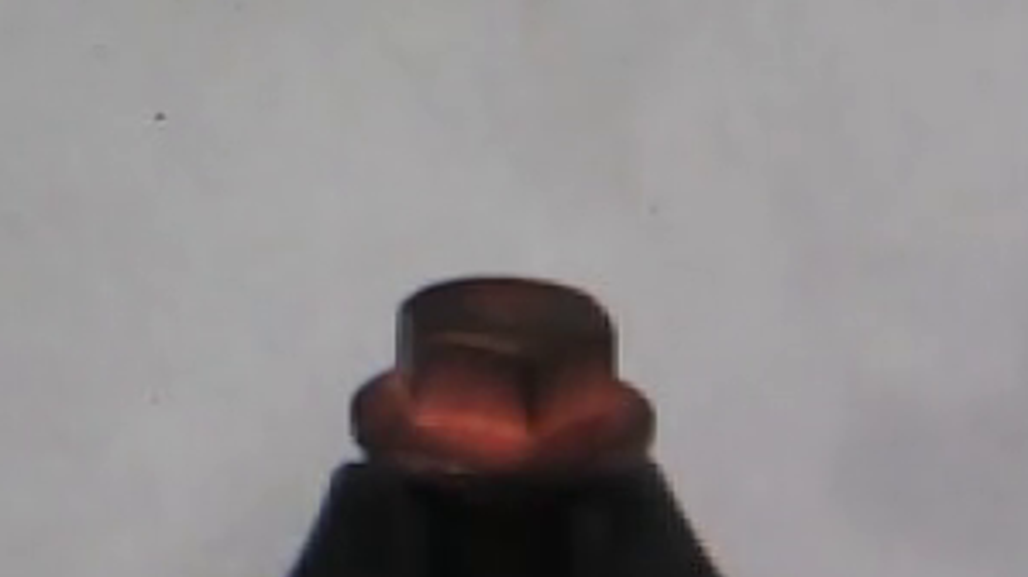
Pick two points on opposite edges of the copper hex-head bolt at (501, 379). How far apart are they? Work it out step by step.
Actual span ≈ 1.3 cm
Edge pixels: (501, 279), (501, 475)
Span in pixels = 475 − 279 = 196 px
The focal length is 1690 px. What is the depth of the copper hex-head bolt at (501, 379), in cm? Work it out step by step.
Depth = focal length × actual span ÷ span in pixels = 1690 × 1.3 ÷ 196 = 11.2 cm
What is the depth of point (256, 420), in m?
0.320
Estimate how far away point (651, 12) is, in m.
0.334
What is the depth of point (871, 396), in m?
0.312
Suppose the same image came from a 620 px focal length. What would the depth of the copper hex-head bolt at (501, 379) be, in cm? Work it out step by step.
Depth = focal length × actual span ÷ span in pixels = 620 × 1.3 ÷ 196 = 4.1 cm
